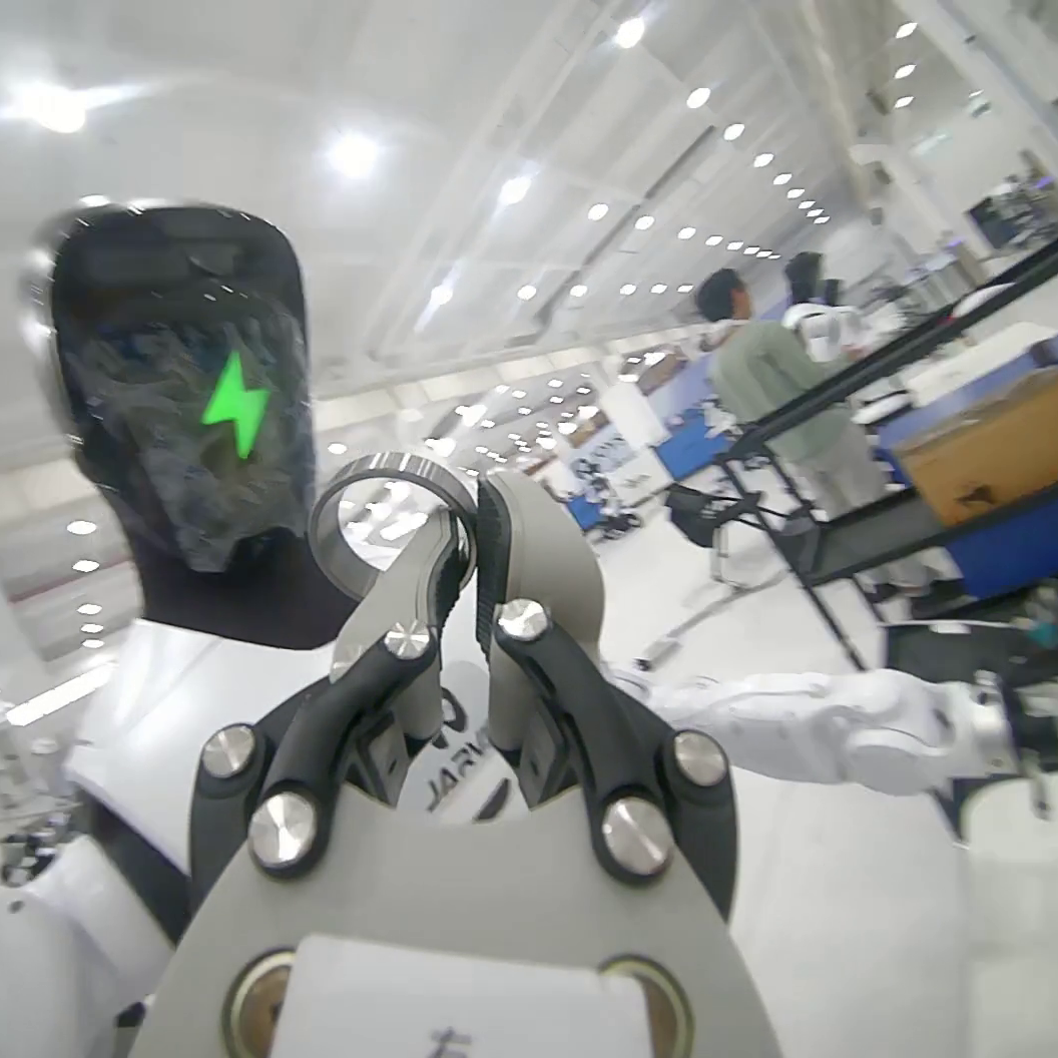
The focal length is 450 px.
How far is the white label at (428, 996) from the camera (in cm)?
4.4
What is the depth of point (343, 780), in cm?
6.4
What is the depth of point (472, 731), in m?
0.303
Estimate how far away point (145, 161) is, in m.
2.331
